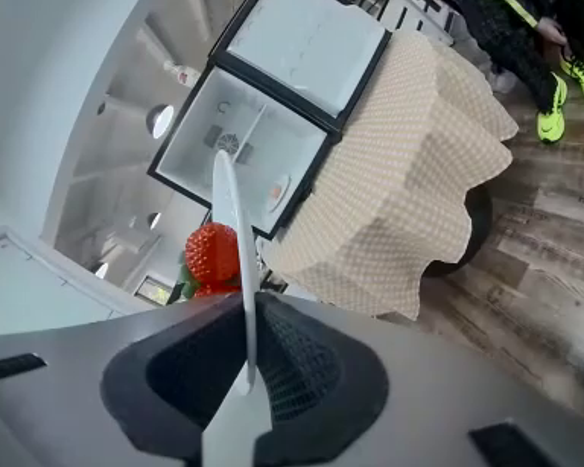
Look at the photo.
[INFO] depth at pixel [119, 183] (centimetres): 388
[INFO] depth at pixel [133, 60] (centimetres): 270
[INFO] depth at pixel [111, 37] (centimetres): 87
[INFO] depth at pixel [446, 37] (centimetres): 139
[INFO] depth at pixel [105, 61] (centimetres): 95
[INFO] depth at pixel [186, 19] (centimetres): 308
